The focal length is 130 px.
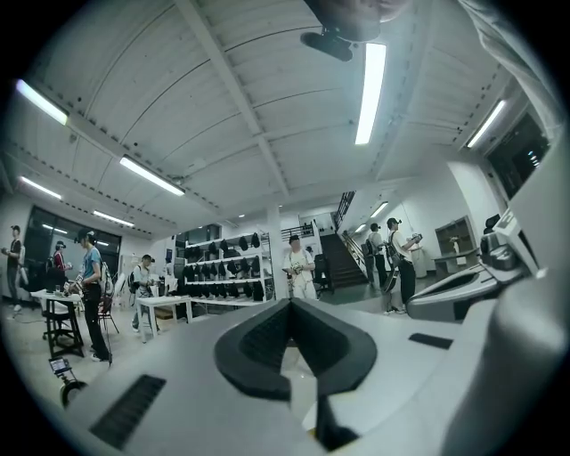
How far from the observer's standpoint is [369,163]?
225.8cm

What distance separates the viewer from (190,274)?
2.393m

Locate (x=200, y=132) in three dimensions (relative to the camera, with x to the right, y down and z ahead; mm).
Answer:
(-1102, -1253, 1329)

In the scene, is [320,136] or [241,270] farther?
[241,270]

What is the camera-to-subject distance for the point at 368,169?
7.983ft

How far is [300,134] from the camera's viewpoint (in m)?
1.628

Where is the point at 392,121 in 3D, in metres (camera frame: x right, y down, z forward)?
(1.517, -1.553, 1.309)

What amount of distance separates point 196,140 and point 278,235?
214.5cm

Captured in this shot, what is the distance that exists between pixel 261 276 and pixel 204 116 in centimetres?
235.0

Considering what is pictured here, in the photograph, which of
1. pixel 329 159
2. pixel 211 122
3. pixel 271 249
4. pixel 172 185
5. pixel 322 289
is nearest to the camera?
pixel 211 122

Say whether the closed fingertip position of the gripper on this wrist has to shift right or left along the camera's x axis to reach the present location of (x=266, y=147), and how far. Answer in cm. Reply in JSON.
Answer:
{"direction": "left", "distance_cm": 26.5}

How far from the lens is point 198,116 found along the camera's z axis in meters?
1.122

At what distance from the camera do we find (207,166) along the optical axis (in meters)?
1.918

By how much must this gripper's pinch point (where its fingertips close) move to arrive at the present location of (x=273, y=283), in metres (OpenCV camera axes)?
(-0.254, 1.001, 2.380)

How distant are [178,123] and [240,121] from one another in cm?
78.0

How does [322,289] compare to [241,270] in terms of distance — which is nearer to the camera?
[241,270]

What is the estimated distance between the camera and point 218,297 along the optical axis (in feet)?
7.265

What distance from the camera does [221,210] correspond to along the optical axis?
3.199 metres

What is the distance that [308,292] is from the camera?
2083mm

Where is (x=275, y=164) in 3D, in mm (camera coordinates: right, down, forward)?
(-166, -990, 1915)

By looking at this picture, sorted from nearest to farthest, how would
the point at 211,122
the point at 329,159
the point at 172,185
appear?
1. the point at 211,122
2. the point at 172,185
3. the point at 329,159

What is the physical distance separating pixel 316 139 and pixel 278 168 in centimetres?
74.1

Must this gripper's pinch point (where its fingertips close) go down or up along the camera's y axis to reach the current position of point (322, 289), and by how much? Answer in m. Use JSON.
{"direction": "down", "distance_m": 1.685}

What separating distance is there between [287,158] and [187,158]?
5.190 feet

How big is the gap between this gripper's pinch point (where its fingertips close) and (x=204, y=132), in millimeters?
2093

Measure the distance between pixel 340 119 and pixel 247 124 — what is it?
122.0 cm
